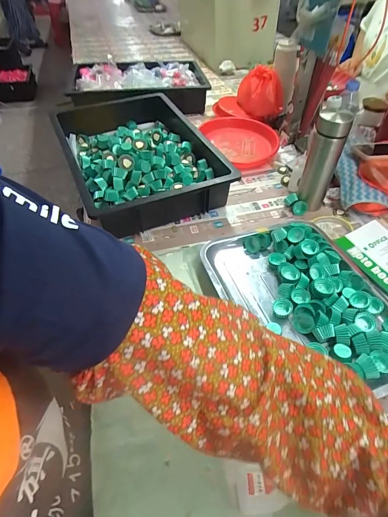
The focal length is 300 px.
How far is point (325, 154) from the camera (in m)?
0.620
